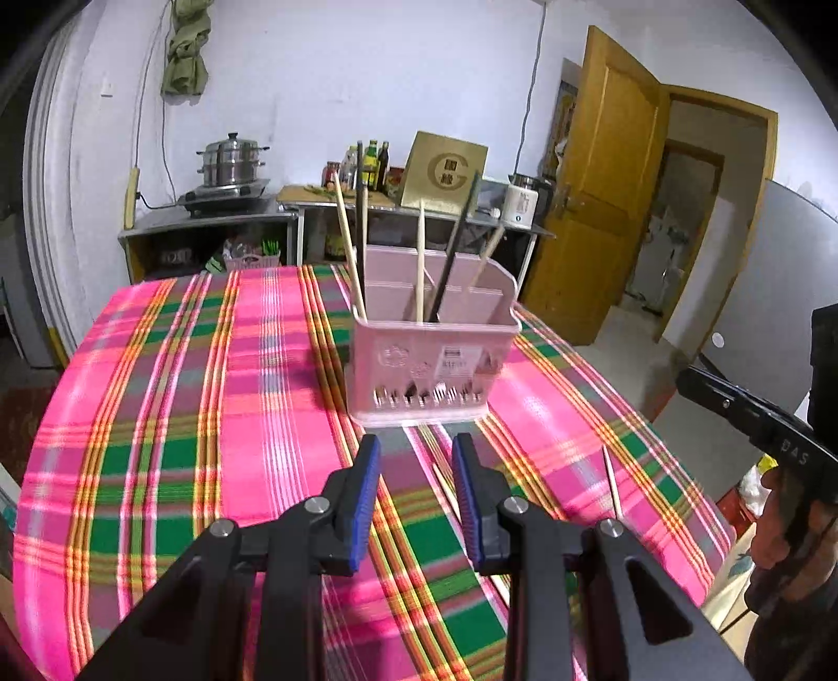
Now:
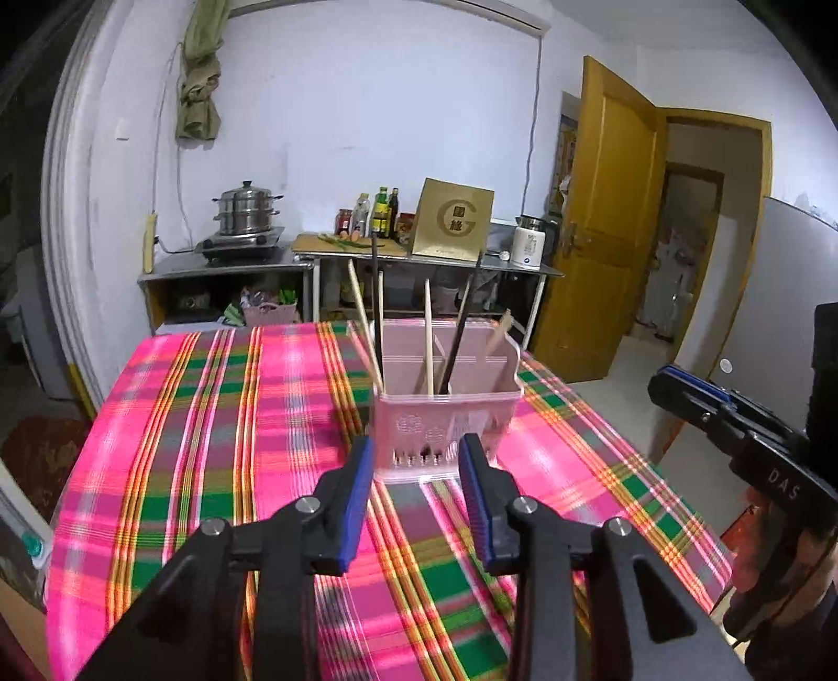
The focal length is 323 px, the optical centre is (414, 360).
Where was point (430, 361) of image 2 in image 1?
[420, 287]
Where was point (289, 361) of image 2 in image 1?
[267, 302]
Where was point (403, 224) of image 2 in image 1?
[391, 177]
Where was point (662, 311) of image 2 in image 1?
[651, 284]
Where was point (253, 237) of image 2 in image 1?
[237, 188]
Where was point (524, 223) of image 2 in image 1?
[517, 181]
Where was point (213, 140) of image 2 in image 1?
[200, 95]
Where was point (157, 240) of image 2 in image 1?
[139, 195]
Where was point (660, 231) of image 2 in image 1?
[655, 205]
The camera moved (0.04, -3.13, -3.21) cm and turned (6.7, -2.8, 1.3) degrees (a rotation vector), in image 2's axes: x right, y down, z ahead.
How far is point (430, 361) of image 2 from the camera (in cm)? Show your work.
In image 1: (420, 287)
Lens distortion: small
Without the rotation = (420, 287) rotated by (-6.7, 2.8, -1.3) degrees = (434, 325)
Parallax in y = 325 − 361 = -36 px
Pixels from centre = 325 − 360 = -35 px
Depth = (focal length × move down − pixels from centre × move ahead) / parallax = (323 × (-3.13) − (-35) × (-3.21)) / (-36) = (-1010.99 − 112.35) / (-36) = -1123.34 / (-36) = 31.2 cm
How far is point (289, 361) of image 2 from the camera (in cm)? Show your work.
In image 1: (267, 302)
Lens distortion: too large to triangulate
Depth ≈ 49.7 cm
